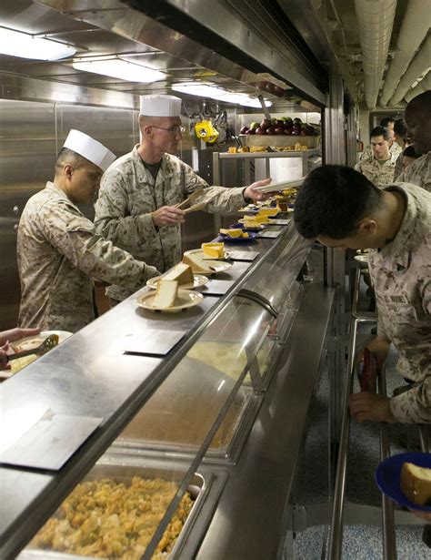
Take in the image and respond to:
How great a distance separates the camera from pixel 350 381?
193cm

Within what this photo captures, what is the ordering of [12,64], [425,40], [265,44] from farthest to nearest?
[425,40] > [12,64] > [265,44]

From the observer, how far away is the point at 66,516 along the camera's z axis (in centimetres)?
90

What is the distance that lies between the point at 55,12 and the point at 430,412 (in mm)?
1766

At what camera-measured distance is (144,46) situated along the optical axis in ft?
8.52

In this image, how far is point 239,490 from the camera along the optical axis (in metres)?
1.39

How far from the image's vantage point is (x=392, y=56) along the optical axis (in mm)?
6348

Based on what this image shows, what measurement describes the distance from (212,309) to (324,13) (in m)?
1.97

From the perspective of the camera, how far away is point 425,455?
138cm

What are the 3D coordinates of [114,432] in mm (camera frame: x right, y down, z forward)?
(-153, 230, 878)

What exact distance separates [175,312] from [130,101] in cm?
395

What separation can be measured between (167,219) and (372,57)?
8.68 feet

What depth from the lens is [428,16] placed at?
3.40 m

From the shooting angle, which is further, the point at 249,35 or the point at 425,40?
the point at 425,40

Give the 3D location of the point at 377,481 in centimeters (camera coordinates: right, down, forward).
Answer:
(37, 45, 132)

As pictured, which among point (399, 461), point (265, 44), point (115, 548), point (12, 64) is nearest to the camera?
point (115, 548)

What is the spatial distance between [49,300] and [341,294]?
1856 millimetres

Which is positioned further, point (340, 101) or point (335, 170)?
point (340, 101)

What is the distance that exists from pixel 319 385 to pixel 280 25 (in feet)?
4.45

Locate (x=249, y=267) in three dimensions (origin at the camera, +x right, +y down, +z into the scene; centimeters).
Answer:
(12, -5, 212)

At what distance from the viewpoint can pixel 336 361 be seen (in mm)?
3135

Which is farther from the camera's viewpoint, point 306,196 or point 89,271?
point 89,271

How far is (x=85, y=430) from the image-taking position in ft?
2.81
